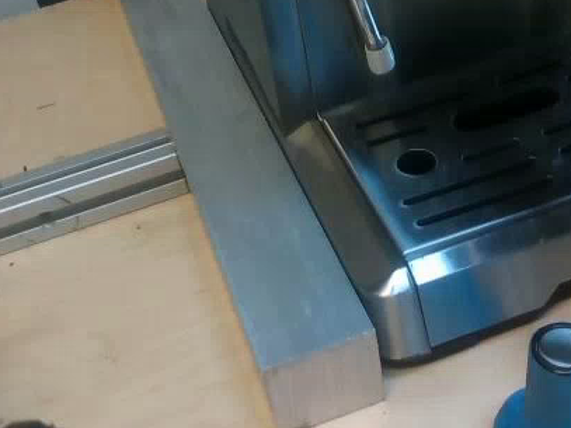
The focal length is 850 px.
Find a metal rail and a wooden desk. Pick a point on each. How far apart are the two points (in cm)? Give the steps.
Metal rail: pixel (6, 212), depth ≈ 48.1 cm
Wooden desk: pixel (132, 388), depth ≈ 41.1 cm
Offset in the image plane ≈ 12.4 cm
Depth offset = 48.1 - 41.1 = 7.0 cm
Distance = √(offset in the image plane² + depth offset²) = √(12.4² + 7.0²) = 14.2 cm
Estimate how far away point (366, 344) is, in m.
0.354
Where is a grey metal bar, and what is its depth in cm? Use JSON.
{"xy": [258, 247], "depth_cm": 39.2}
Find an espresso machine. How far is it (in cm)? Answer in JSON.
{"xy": [413, 275], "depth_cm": 36.2}
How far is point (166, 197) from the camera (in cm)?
49.9
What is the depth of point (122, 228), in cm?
49.0
